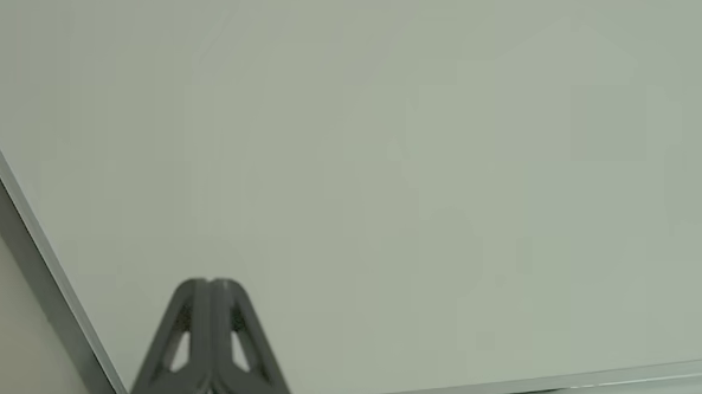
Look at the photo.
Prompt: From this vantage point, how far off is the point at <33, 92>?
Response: 65.8 centimeters

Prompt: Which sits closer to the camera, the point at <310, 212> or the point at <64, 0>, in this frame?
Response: the point at <64, 0>

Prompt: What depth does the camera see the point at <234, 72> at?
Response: 67.4 centimeters

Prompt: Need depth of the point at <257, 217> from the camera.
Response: 74.0 centimeters

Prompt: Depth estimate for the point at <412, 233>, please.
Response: 76.0 centimeters

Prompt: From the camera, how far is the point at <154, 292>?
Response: 76.6 centimeters

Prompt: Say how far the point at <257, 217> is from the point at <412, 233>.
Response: 19.3 centimeters

